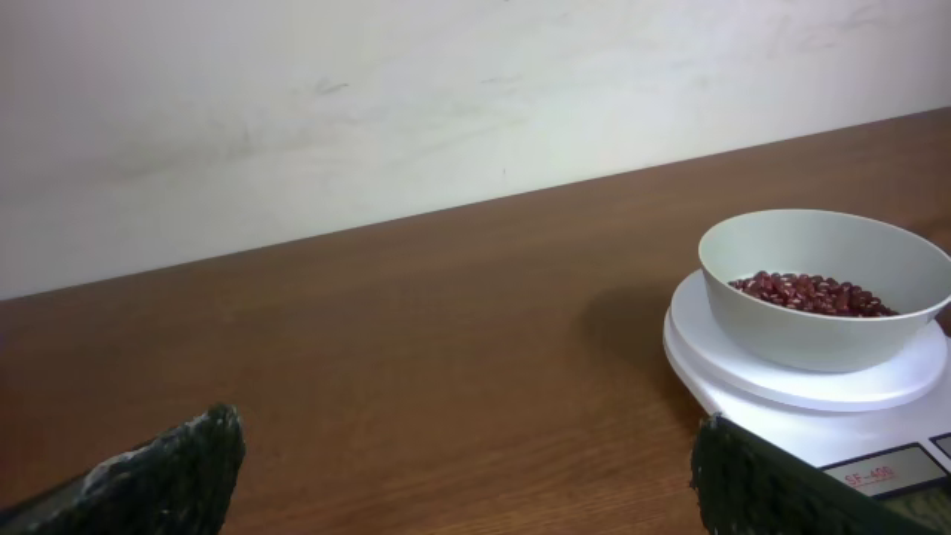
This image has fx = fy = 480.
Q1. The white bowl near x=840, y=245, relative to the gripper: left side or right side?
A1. Right, as far as I can tell.

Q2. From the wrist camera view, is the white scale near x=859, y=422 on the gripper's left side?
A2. no

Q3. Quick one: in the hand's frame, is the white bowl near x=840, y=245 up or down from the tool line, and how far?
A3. The TCP, moving up or down in the gripper frame to center on the white bowl near x=840, y=245, needs to go 5.0 centimeters down.

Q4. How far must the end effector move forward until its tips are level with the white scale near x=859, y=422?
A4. The white scale near x=859, y=422: 11.7 centimeters.

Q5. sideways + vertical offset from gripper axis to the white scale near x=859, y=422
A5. Move the gripper 19.9 centimeters right and 10.8 centimeters down.

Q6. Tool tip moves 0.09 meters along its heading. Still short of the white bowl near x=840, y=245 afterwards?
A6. yes

